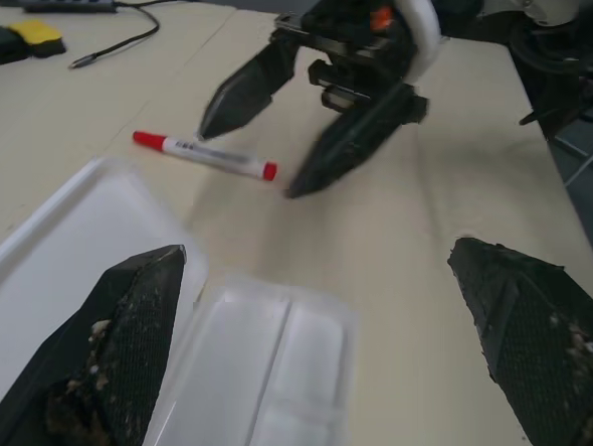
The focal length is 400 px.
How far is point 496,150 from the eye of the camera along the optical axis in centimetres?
37.7

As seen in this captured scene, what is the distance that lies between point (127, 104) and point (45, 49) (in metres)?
0.16

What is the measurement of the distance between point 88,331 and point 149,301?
1.6 centimetres

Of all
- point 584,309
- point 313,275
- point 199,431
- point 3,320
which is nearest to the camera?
point 584,309

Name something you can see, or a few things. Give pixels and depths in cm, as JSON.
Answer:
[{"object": "red marker", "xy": [206, 155], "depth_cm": 32.9}]

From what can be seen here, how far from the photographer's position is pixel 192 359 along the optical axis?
0.675 ft

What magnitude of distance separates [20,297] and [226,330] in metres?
0.10

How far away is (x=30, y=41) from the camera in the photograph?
0.45 m

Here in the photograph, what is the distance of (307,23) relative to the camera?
0.680 ft

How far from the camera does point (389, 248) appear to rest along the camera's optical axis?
281 mm

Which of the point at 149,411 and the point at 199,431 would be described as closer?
the point at 149,411

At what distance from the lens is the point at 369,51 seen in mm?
186

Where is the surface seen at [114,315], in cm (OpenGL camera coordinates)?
(-3.0, -1.5, -6.5)

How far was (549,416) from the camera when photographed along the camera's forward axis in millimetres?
67

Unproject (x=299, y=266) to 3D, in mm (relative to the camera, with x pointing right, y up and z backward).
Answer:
(2, -29, -263)

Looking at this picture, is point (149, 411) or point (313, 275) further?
point (313, 275)

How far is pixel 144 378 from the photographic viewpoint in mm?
73

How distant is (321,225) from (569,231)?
19.5 centimetres
